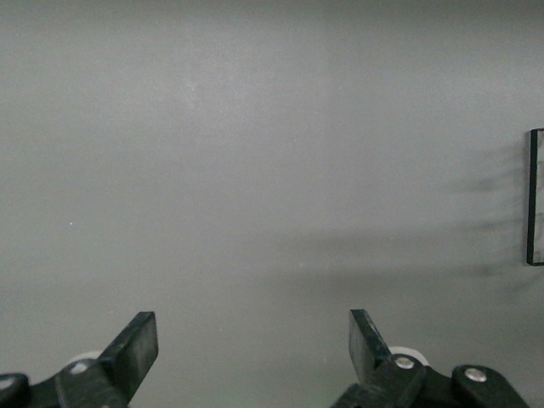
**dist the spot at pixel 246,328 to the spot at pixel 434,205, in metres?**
0.383

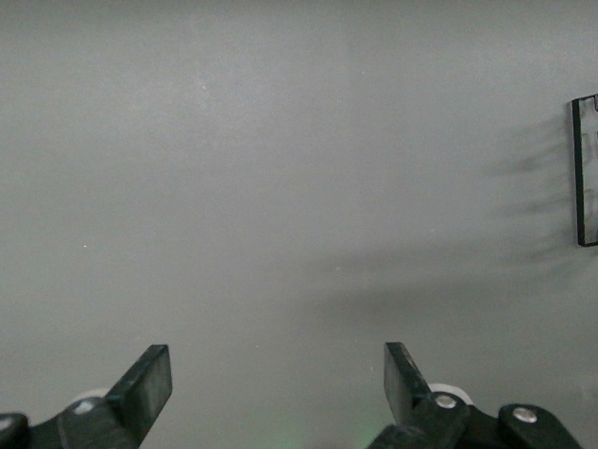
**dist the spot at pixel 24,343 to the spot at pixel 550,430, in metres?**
0.729

